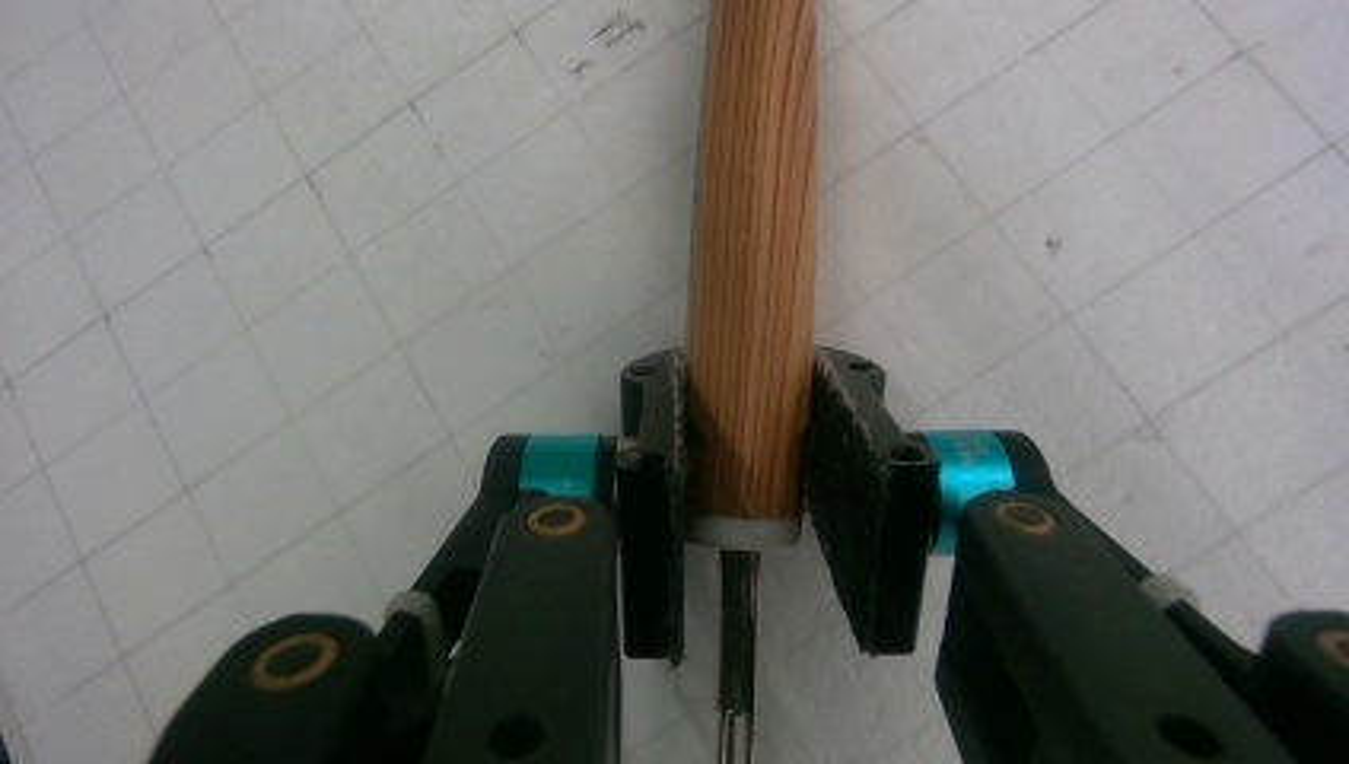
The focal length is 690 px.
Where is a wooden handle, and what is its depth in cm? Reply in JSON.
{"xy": [752, 284], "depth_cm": 8.8}
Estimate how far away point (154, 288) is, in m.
0.13
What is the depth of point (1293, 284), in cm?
10.4
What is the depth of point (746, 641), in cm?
9.9
